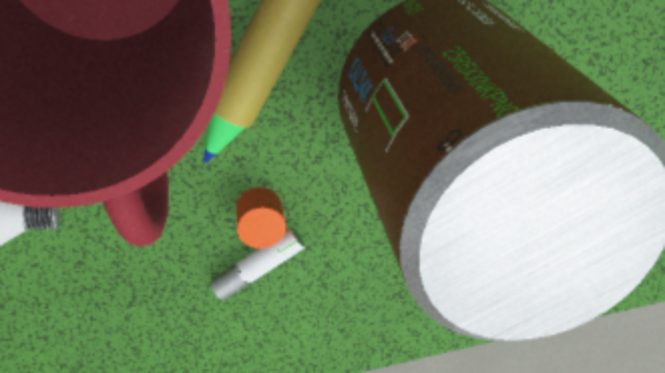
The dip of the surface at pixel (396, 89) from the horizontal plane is 90°.
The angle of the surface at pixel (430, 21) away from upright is 0°.
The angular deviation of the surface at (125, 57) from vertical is 7°.
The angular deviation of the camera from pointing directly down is 31°.
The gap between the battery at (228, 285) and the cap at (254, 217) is 0.005 metres.
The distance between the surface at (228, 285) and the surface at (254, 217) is 0.041 metres.
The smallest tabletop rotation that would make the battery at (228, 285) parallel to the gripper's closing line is 37°.
